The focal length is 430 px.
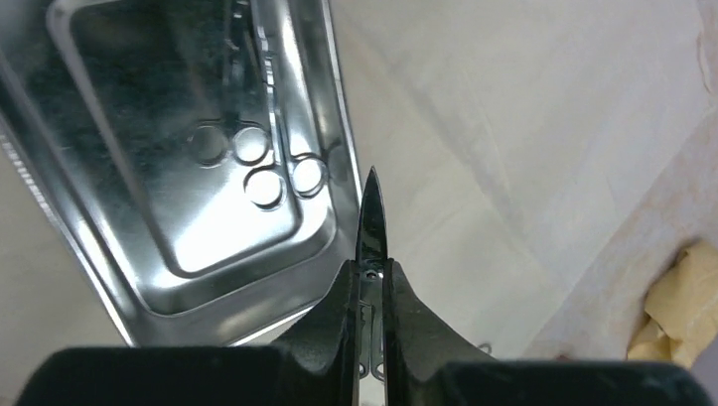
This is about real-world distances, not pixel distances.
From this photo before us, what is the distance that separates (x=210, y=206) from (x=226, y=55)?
95mm

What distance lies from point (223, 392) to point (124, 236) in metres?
0.265

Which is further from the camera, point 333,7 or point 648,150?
point 648,150

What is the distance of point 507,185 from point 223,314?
0.277 m

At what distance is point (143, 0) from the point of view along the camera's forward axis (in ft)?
0.726

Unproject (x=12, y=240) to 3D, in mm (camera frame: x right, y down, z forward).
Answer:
(-187, 20, 234)

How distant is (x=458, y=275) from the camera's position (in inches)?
16.79

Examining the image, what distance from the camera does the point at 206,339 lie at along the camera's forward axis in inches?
12.16

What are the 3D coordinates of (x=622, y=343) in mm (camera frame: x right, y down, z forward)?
(452, 242, 713)

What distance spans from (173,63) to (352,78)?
0.111 meters

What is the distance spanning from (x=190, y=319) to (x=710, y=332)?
838 millimetres

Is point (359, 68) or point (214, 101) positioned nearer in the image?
point (214, 101)

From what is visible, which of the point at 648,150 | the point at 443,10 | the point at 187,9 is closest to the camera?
the point at 187,9

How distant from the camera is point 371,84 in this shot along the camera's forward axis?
299 mm

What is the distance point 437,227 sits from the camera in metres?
0.385

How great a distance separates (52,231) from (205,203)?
82 millimetres

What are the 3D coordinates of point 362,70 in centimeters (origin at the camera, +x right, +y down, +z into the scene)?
(0.3, -8.9, 29.2)

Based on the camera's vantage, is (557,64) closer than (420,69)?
No

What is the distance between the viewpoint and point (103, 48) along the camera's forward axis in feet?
0.726

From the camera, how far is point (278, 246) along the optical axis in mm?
315

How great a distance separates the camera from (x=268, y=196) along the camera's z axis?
29.5cm

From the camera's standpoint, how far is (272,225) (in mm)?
306

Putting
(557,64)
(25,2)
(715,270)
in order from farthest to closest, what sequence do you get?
(715,270) → (557,64) → (25,2)
